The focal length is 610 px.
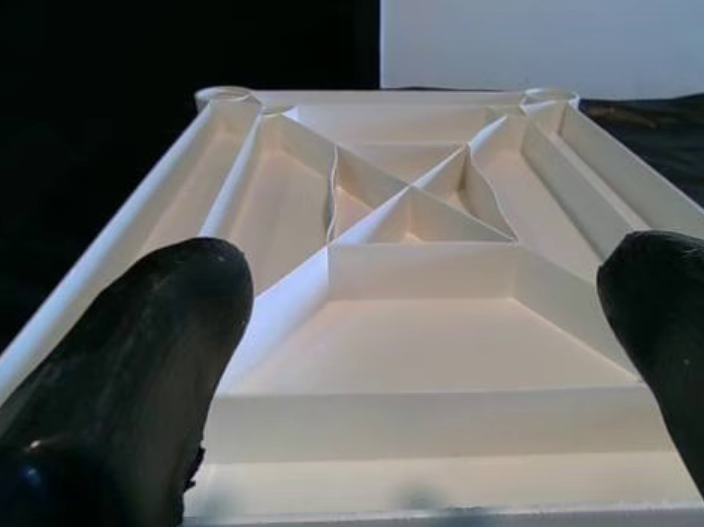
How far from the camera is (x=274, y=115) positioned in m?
0.480

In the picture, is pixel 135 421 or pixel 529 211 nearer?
pixel 135 421

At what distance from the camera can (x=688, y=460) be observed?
0.080 metres

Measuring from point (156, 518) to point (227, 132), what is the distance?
46.5cm

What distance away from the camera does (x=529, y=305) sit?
30.2 cm

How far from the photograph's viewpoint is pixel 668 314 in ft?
0.273

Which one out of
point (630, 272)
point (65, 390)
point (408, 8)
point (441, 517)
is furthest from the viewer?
point (408, 8)

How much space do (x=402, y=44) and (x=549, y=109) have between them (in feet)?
0.999

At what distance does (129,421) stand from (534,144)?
1.510ft

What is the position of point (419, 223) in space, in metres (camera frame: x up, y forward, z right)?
(0.024, 0.357, 0.040)

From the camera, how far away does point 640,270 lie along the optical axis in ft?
0.298

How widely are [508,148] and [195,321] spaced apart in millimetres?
454

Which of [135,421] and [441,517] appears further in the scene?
[441,517]

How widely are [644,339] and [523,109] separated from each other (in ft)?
1.481

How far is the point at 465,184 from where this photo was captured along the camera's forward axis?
1.361 ft

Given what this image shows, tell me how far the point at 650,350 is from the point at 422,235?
0.881 feet

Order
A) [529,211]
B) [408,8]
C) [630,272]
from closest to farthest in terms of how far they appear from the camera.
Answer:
[630,272] → [529,211] → [408,8]

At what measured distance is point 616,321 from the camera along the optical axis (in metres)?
0.098

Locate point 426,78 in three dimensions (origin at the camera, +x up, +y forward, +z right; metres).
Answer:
(0.240, 0.774, 0.097)

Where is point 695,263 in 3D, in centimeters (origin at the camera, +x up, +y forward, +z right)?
(0.0, 7.9, 4.6)

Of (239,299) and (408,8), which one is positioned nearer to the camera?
(239,299)

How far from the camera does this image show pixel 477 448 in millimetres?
215

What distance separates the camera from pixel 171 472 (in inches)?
2.93
